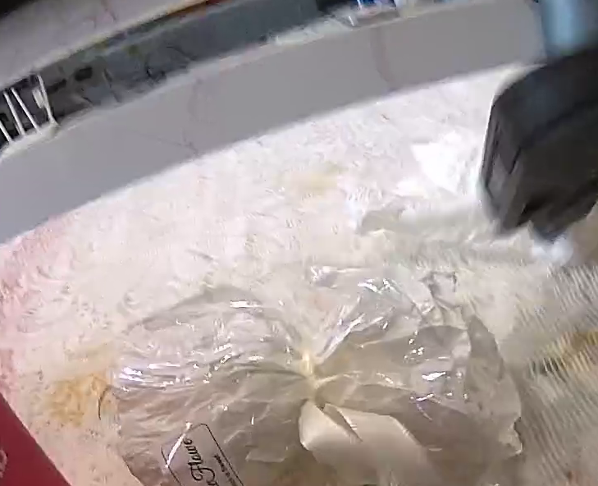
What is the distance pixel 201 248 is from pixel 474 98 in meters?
0.250

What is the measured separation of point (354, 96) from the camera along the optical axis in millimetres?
1588

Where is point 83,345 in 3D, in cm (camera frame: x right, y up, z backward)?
(-12.2, -5.3, -32.5)

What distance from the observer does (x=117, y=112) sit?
5.051 feet

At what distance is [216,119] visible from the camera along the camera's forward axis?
1581 millimetres

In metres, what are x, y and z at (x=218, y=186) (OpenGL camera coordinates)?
(-0.061, 0.043, -0.462)

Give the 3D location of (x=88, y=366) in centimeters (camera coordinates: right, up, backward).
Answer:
(-11.3, -6.1, -30.5)

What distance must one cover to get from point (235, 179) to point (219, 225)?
2.87 inches

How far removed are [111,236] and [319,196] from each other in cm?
16.6

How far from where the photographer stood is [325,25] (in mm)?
1626

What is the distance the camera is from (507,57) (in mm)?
1562

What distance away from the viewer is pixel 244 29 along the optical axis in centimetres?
171.7

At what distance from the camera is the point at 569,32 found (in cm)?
137.3

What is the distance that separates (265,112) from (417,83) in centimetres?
40.6

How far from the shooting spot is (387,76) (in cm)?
157.1

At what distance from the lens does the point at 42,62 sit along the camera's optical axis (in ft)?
5.442
